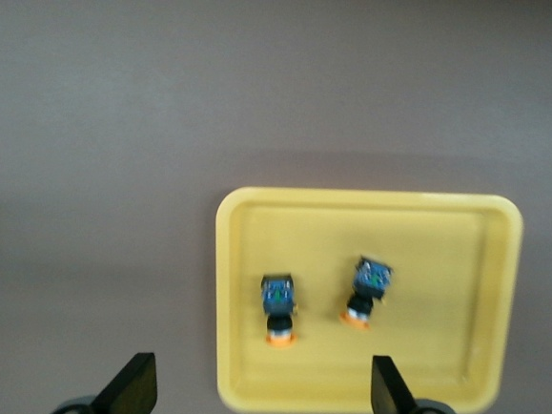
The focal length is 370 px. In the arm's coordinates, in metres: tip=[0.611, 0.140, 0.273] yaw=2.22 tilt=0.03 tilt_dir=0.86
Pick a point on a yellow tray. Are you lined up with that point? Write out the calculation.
Yellow tray: pixel (449, 245)
Spot straight below the gripper: (279, 248)
Error right in the image ≈ 0.200 m
Error up in the image ≈ -0.001 m
Image right, in the arm's axes = (cos(yaw), sin(yaw)) = (cos(2.22), sin(2.22)) = (-0.605, 0.797)
Image up, in the arm's axes = (-sin(yaw), cos(yaw)) = (-0.797, -0.605)
Move = error right × image right + error up × image up = 0.200 × (-0.605, 0.797) + (-0.001) × (-0.797, -0.605) = (-0.120, 0.160) m
Goal = tip + move = (0.611, 0.140) + (-0.120, 0.160) = (0.491, 0.300) m
Distance to move = √((-0.120)² + 0.160²) = 0.200 m
Lined up (within 0.02 m)? 0.200 ≥ 0.02, so no
